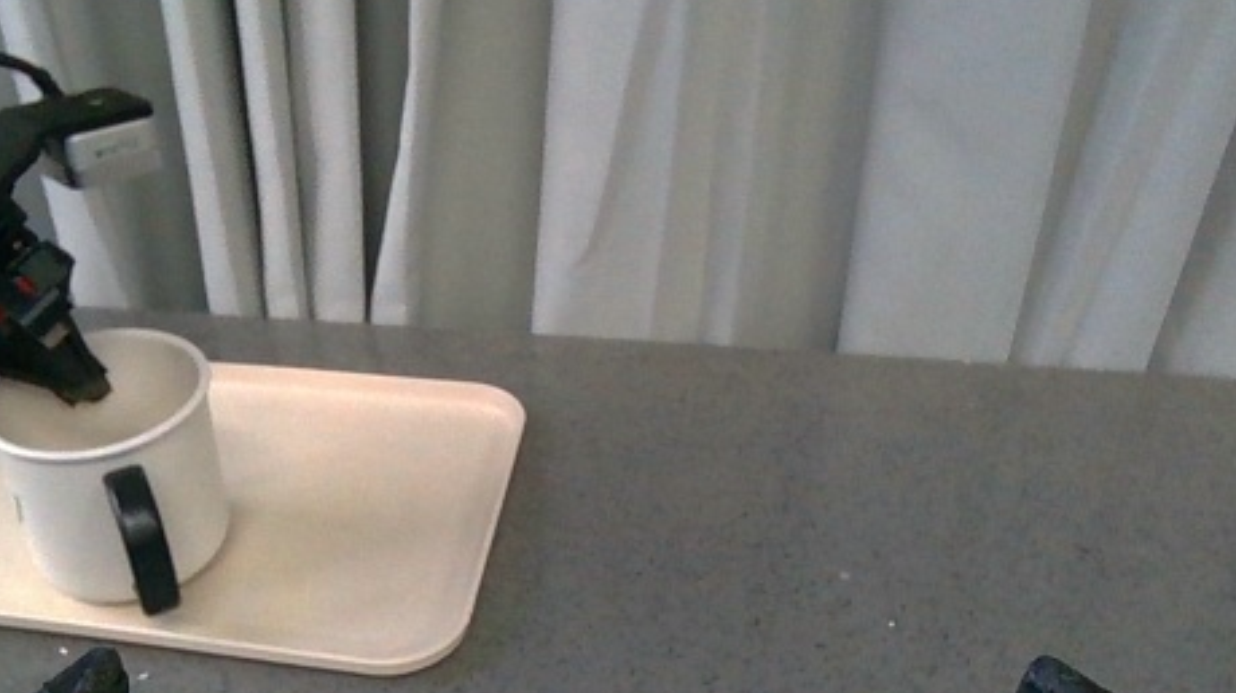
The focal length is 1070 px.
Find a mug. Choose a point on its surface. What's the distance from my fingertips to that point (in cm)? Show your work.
Where the fingertips would meet: pixel (568, 685), depth ≈ 10.0 cm
Mug: pixel (95, 460), depth ≈ 41.3 cm
Forward = object depth - fingertip depth = 41.3 - 10.0 = 31.3 cm
Right of the fingertips ≈ -15.8 cm
Down from the fingertips ≈ -1.6 cm
Distance = √(forward² + right² + down²) = √(31.3² + (-15.8)² + (-1.6)²) = 35.1 cm
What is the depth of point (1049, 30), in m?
0.514
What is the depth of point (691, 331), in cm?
66.8
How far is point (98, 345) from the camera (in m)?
0.478
